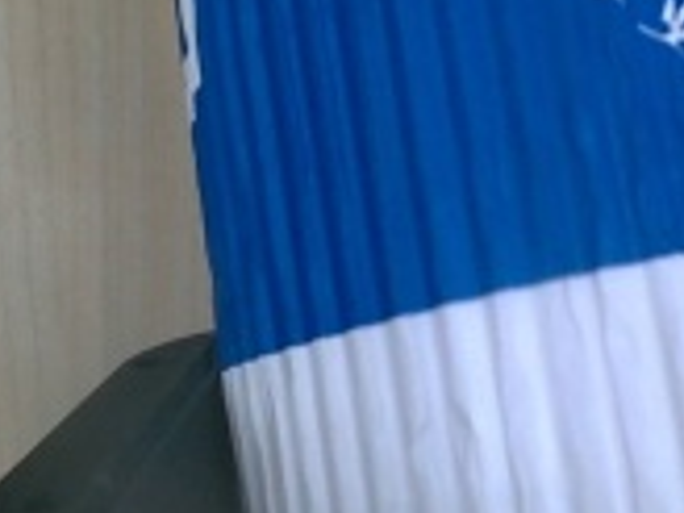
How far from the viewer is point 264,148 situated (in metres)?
0.07

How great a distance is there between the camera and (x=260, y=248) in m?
0.07

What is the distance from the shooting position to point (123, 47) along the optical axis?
0.683 ft

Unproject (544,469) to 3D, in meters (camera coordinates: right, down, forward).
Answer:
(0.013, 0.013, 0.054)

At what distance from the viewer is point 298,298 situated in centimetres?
6.5

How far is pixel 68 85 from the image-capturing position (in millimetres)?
207

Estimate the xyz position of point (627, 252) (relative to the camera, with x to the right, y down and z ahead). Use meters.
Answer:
(0.018, 0.000, 0.056)

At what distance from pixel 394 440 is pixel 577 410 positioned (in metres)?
0.01

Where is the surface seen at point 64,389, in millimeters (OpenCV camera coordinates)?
(-55, 28, 194)

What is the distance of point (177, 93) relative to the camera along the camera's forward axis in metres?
0.21

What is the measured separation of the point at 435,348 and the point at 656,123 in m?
0.02

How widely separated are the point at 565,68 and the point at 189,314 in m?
0.15

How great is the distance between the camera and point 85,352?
195 millimetres

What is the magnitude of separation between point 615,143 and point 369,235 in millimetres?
17

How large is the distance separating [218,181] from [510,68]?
25 millimetres

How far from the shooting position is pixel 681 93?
0.190 feet

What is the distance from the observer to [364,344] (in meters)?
0.06

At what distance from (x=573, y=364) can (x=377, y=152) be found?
1.9cm
